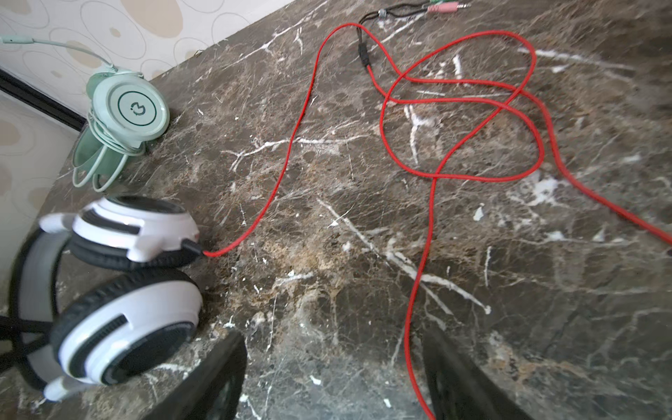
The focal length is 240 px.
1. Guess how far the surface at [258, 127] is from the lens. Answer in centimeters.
34.0 centimeters
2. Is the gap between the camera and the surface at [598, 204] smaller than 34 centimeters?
yes
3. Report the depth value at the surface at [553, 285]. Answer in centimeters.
15.6 centimeters
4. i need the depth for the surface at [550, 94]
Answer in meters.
0.202 meters
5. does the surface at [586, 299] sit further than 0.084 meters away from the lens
yes
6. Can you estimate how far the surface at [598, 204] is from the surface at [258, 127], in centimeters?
35.8 centimeters
